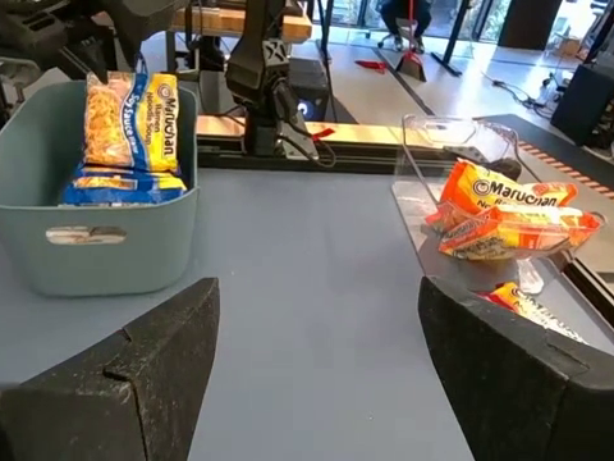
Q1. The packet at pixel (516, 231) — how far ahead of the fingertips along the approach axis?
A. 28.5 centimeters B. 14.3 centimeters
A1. A

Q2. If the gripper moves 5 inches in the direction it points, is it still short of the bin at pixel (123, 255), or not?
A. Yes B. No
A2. A

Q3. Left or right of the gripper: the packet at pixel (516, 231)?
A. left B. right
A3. B

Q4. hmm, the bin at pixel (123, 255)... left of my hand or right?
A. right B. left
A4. B

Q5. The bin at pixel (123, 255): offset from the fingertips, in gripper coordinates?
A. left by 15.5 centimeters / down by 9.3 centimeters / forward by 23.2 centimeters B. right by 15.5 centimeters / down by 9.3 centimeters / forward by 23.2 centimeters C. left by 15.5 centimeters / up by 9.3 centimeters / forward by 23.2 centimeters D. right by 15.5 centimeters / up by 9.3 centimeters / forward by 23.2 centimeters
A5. A

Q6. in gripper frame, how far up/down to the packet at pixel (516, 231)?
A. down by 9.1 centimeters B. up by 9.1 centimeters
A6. A

